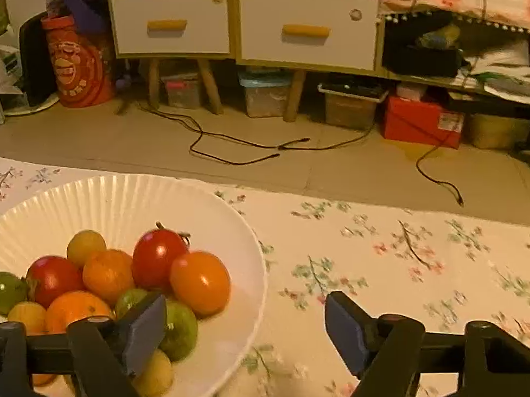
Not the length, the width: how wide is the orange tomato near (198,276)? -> 1.2 inches or so.
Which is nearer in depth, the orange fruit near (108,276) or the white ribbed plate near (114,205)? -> The orange fruit is closer.
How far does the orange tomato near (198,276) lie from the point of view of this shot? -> Around 8.3 inches.
